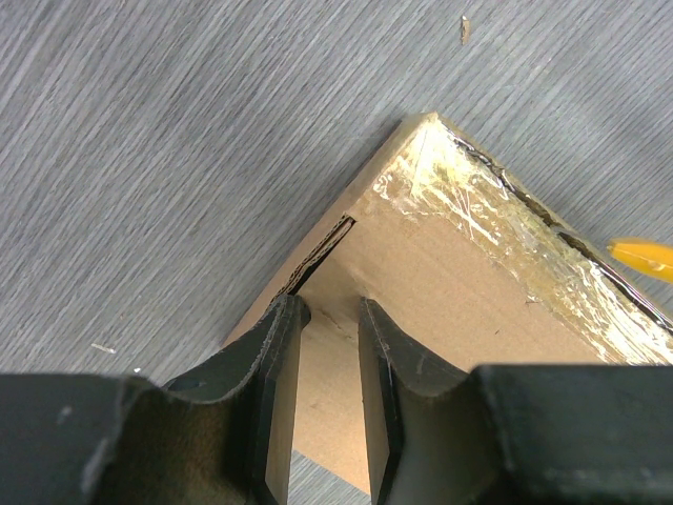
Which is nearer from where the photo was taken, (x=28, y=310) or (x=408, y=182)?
(x=408, y=182)

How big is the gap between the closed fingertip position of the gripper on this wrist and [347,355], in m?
0.024

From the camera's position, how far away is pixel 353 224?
140mm

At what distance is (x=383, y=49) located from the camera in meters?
0.154

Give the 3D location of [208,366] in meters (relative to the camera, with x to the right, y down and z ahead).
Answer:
(-0.026, 0.022, 0.082)

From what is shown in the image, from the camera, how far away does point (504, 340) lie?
0.155m

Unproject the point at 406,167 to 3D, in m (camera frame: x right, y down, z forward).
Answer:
(0.022, -0.028, 0.133)

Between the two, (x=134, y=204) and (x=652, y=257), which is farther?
(x=134, y=204)

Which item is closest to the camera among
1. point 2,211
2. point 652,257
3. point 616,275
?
point 652,257

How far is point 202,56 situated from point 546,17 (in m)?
0.129

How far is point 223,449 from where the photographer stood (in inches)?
2.17

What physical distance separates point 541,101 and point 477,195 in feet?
0.193

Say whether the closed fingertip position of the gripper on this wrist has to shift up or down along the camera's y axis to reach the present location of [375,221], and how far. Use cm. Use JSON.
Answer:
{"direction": "up", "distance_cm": 2.9}

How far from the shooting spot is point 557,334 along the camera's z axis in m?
0.153

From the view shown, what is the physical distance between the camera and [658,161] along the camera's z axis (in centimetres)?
16.9

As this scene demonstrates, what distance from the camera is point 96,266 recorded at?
17.5 centimetres

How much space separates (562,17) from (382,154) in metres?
0.087

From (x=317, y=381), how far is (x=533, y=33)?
15.7 cm

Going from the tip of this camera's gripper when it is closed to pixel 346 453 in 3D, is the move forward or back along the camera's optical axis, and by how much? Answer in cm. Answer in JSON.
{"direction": "forward", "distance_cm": 2.6}

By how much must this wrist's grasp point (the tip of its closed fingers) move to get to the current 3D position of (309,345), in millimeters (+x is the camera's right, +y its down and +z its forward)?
(-7, 16, 8)

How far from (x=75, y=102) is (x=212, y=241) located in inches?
2.89

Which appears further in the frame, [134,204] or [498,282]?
[134,204]

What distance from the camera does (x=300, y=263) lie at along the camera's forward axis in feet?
0.492

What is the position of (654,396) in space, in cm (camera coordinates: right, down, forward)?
(2.6, 1.2, 3.3)

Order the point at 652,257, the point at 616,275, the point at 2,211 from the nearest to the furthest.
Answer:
the point at 652,257 → the point at 616,275 → the point at 2,211

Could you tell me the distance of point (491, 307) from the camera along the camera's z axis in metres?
0.150

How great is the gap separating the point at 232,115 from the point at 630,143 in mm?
161
